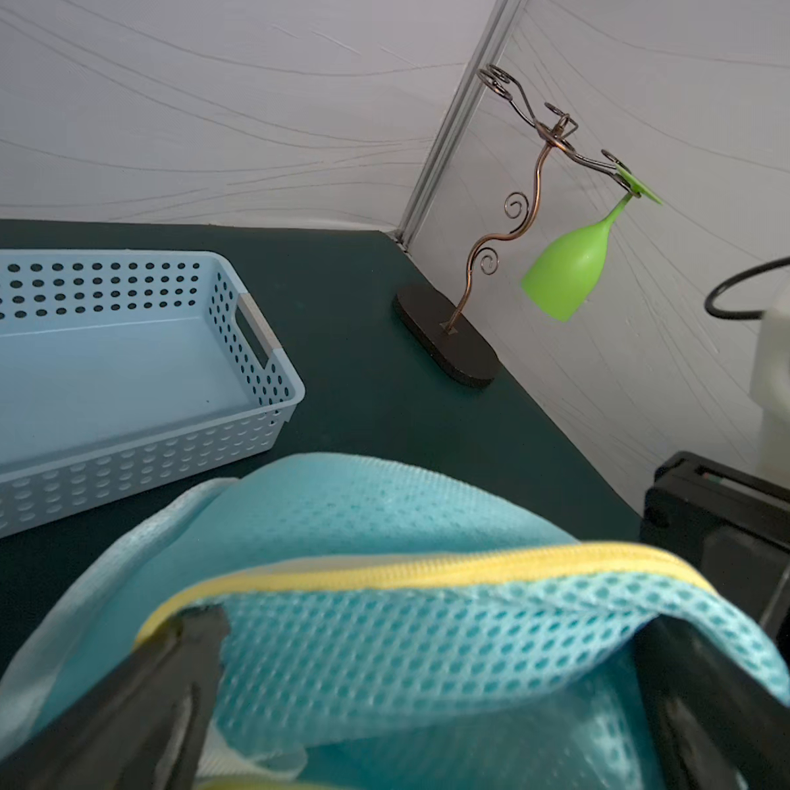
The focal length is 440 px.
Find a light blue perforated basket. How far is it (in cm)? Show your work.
Position in the image: (24, 385)
Opposite edges: (53, 251), (53, 519)
Apparent size = 519 − 251 = 268 px
True size ≈ 22.0 cm
Distance from the camera = focal length × true size ÷ apparent size = 440 × 22.0 ÷ 268 = 36.1 cm
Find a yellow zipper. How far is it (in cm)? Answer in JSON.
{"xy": [542, 563], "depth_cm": 8.1}
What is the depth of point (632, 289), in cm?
66.5
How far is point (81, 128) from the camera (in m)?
0.505
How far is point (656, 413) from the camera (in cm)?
67.3
